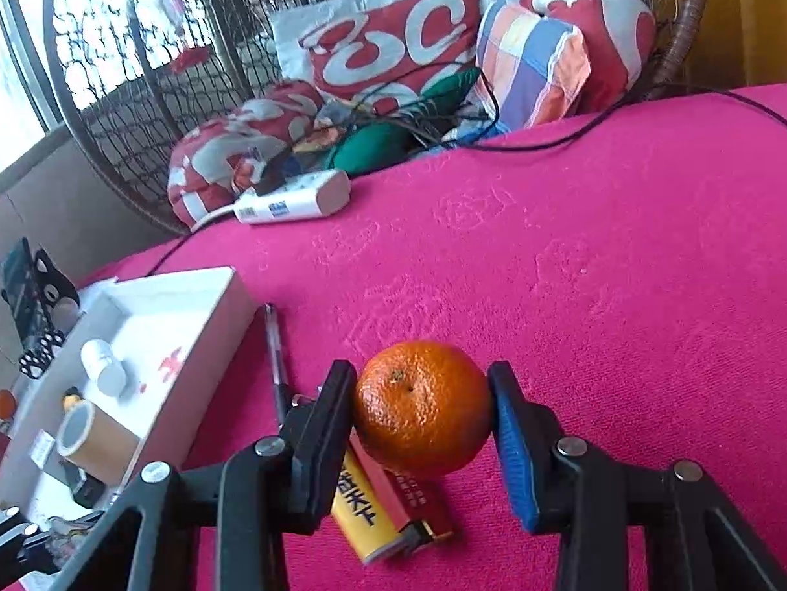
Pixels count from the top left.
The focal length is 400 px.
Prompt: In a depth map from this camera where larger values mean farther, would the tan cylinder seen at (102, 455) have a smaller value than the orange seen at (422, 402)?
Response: no

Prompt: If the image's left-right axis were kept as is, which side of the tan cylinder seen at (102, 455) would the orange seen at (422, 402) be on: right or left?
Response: right

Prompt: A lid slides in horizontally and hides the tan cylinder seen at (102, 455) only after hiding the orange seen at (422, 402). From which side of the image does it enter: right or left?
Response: right

